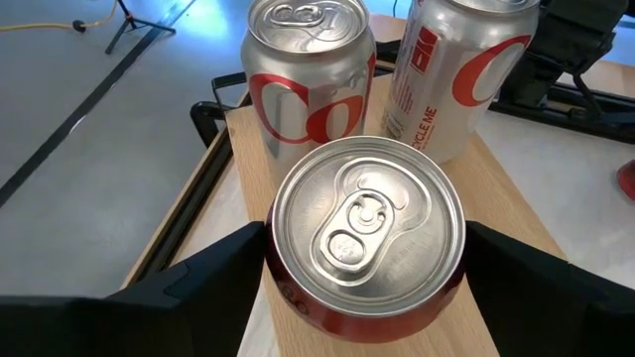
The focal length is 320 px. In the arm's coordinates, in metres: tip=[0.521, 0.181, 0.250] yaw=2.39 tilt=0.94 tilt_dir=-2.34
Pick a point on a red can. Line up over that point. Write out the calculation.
Red can: at (367, 228)
Spot straight below the gripper: (350, 237)
Gap right in the image ~ 0.003 m
Gap up in the image ~ -0.004 m
Image right, in the arm's axes = (cos(yaw), sin(yaw)) = (cos(2.39), sin(2.39)) = (-0.731, 0.683)
Image up, in the arm's axes = (-sin(yaw), cos(yaw)) = (-0.683, -0.731)
Move = gap right * image right + gap up * image up = 0.003 * (-0.731, 0.683) + (-0.004) * (-0.683, -0.731) = (0.001, 0.005) m
Goal = tip + move = (0.521, 0.181) + (0.001, 0.005) = (0.522, 0.186) m
Distance to move = sqrt(0.001**2 + 0.005**2) = 0.005 m
Lined up before moving (within 0.02 m)? 0.005 < 0.02, so yes
